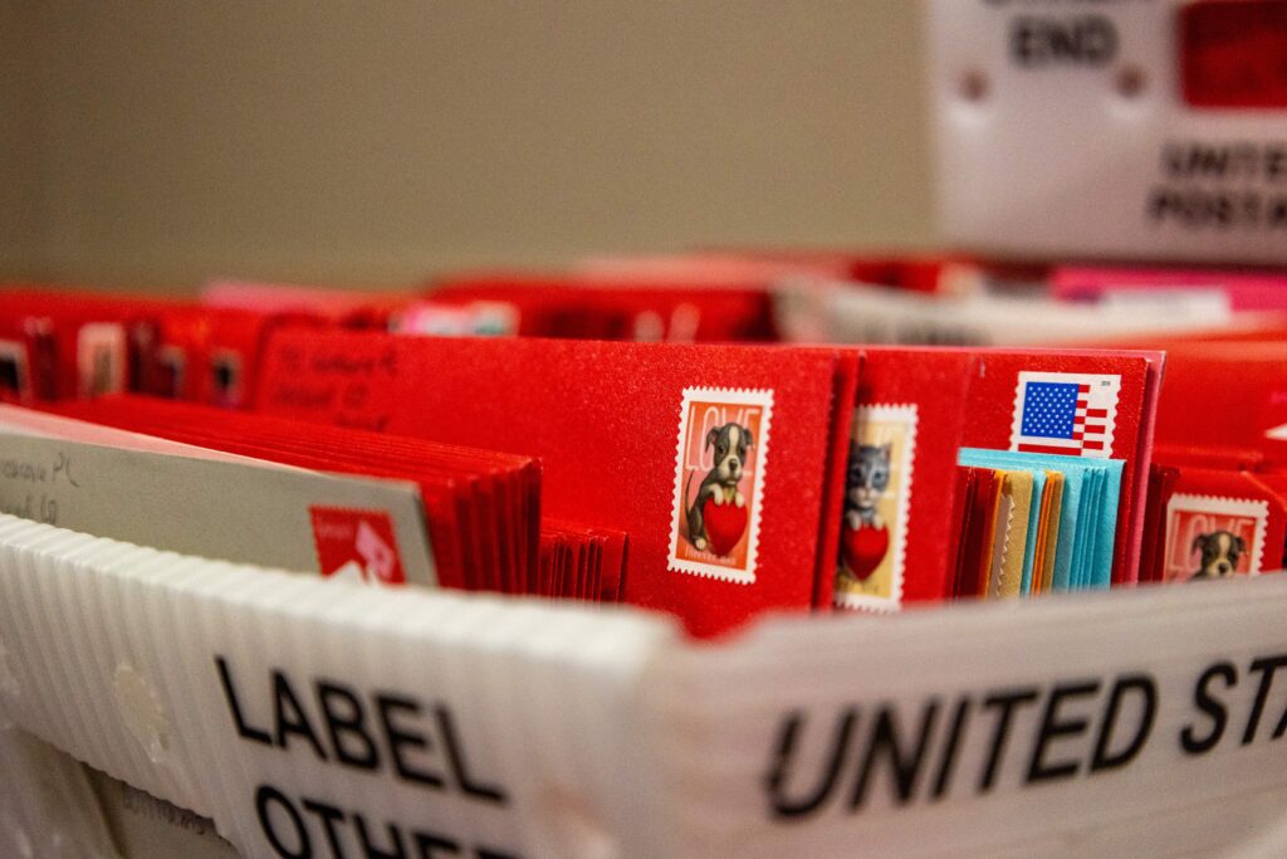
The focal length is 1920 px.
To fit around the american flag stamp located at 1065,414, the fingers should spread 2.3 cm.
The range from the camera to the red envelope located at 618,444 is 46.1 cm.
